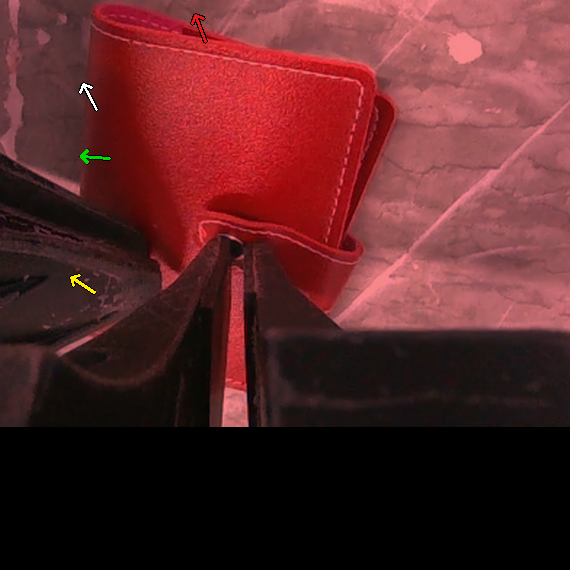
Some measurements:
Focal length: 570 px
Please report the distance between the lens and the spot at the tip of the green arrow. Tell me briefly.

Around 16.9cm.

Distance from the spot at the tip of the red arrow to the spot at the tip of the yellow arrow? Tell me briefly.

Looks like 7.1cm.

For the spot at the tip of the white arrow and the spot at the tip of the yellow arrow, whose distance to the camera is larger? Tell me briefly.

The spot at the tip of the white arrow is the farther one.

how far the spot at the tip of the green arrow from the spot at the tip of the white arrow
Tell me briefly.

Roughly 2.3cm.

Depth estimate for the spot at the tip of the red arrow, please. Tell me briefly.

The camera is 14.2cm from the spot at the tip of the red arrow.

